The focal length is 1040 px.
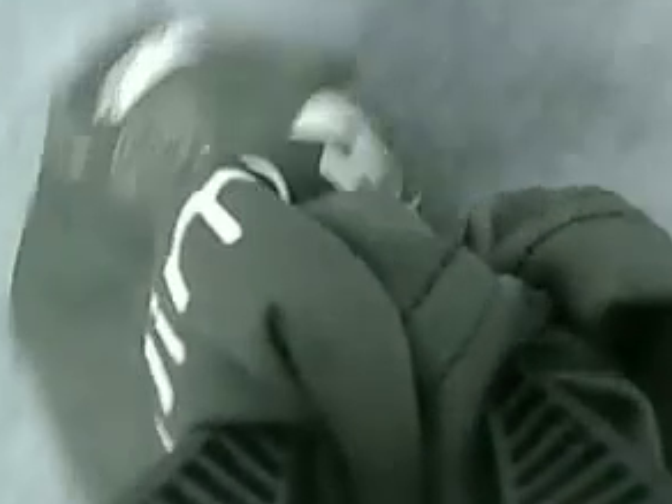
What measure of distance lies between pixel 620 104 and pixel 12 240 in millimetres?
163

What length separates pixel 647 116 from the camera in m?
0.264

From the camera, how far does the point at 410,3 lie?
10.55 inches

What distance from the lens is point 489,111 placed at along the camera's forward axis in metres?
0.268

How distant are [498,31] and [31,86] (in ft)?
0.403

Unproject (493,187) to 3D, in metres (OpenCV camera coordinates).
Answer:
(0.041, -0.017, 0.270)

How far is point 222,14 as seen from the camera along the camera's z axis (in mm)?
274

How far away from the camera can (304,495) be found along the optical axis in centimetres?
10.9

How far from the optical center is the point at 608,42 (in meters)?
0.263

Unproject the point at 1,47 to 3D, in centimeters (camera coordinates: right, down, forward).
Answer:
(-8.7, -5.4, 28.2)

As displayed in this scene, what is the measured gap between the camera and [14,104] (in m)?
0.283

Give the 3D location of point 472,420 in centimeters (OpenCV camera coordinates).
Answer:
(1.5, 1.9, 11.7)

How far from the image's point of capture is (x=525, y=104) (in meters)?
0.267

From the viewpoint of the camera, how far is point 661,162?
26.5 centimetres
